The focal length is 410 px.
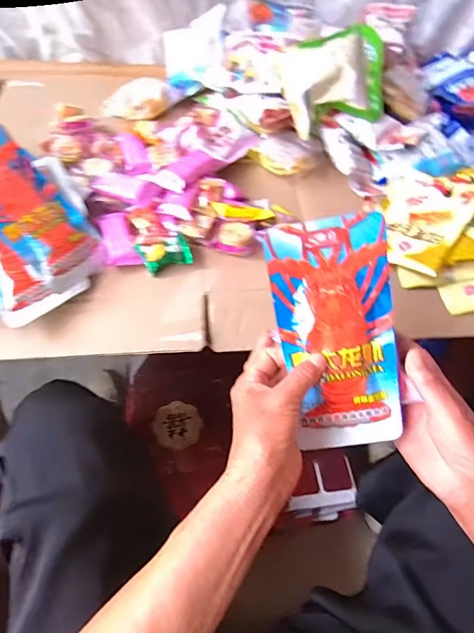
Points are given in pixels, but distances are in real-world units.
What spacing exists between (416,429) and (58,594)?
333mm

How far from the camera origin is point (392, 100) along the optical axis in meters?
0.592

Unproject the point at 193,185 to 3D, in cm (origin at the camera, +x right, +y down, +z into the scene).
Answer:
(-5.7, -17.1, 54.1)

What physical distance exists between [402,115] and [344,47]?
0.414ft

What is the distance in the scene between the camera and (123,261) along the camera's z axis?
509mm

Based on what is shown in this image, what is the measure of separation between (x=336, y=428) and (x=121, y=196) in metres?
0.384

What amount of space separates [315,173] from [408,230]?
0.184 meters

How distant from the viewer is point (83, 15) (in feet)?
2.327

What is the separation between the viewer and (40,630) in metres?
0.336

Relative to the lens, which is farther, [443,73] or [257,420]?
[443,73]

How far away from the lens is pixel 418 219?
546 mm

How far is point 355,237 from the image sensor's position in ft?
1.120

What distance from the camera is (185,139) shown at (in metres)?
0.601

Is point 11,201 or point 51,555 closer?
point 51,555

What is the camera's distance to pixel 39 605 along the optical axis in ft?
1.102

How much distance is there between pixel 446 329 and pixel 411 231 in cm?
13.4

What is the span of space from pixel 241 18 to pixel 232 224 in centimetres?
45.4

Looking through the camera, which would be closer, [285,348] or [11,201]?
[285,348]

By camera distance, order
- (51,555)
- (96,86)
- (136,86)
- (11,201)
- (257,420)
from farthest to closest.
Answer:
(96,86) > (136,86) > (11,201) > (51,555) > (257,420)

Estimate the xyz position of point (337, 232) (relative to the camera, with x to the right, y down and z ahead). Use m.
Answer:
(0.082, -0.069, 0.340)

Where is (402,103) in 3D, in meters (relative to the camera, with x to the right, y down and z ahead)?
(0.236, -0.304, 0.591)

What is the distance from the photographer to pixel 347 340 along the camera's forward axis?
1.169 feet

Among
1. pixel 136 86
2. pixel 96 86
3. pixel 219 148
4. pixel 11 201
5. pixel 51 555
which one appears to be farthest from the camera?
pixel 96 86
